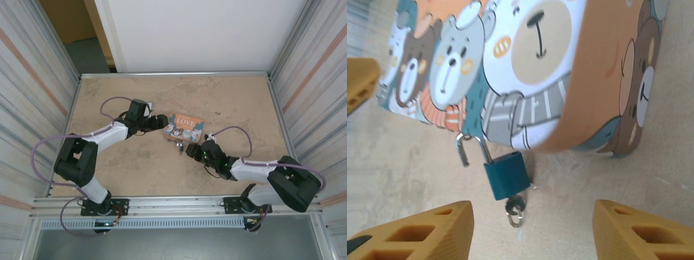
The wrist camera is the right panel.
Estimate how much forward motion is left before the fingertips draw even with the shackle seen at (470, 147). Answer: 10.9 centimeters
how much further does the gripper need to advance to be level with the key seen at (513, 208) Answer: 4.7 centimeters
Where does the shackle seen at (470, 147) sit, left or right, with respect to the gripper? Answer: Left
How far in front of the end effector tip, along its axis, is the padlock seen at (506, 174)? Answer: 4.6 centimeters
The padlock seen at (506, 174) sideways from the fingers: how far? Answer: 1.9 centimeters left
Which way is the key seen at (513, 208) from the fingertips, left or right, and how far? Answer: 1.6 centimeters left
